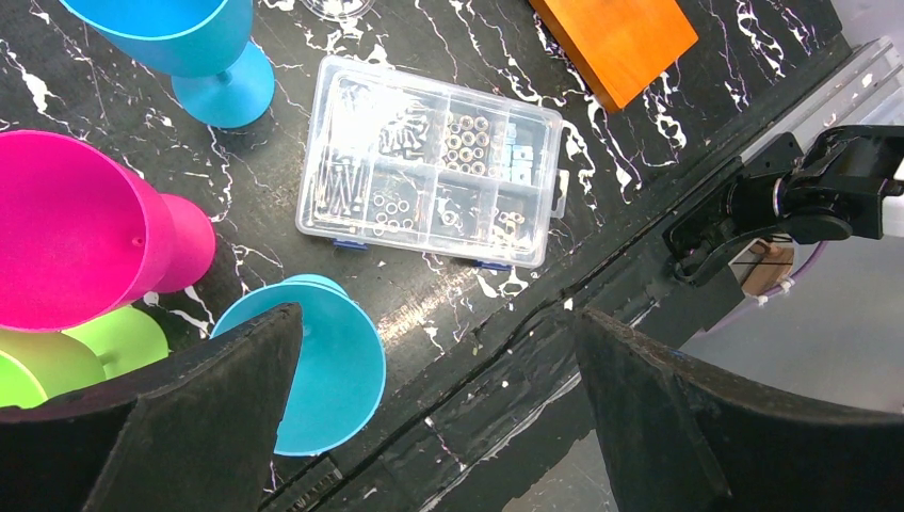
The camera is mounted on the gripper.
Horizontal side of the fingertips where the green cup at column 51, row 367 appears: left
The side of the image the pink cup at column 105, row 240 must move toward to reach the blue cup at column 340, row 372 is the right.
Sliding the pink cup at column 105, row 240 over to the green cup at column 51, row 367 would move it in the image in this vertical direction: down.
